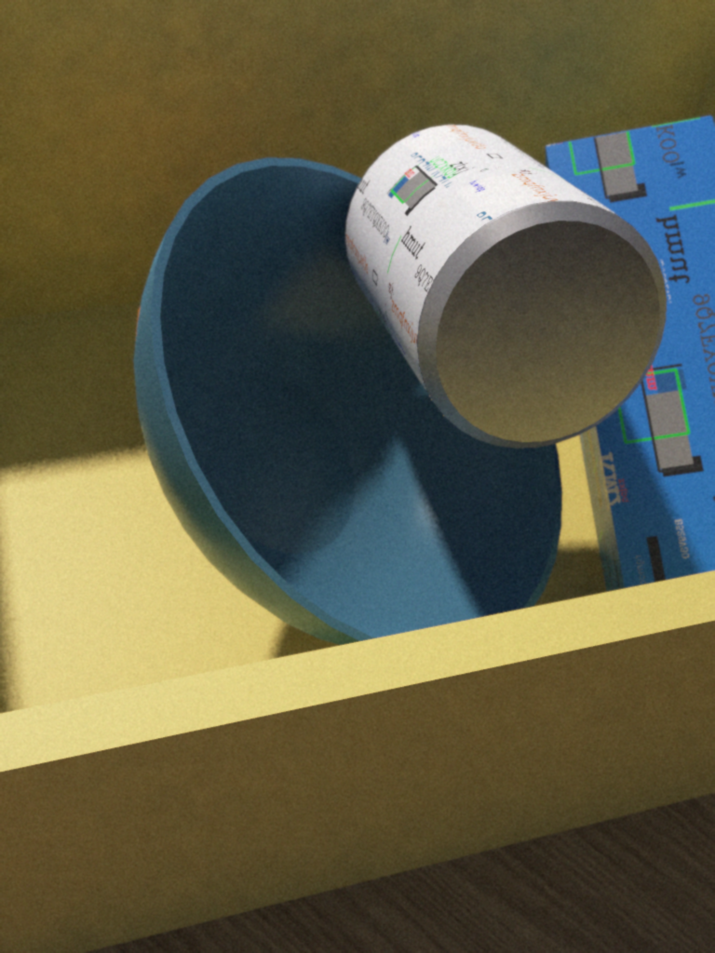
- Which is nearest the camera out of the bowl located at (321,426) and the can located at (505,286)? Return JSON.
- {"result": "can"}
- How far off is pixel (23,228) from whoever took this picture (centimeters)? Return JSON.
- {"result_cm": 47.9}
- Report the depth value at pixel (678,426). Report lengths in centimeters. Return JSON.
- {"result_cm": 39.3}
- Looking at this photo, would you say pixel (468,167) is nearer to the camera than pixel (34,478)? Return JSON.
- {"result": true}
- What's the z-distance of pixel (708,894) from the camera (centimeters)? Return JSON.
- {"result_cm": 40.2}
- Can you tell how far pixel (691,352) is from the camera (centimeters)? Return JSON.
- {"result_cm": 39.9}
